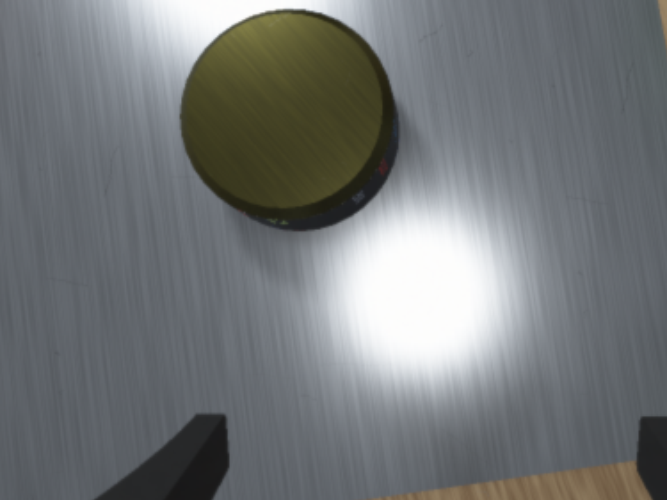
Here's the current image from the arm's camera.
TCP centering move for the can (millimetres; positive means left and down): [55, -56]
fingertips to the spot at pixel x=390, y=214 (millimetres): 188
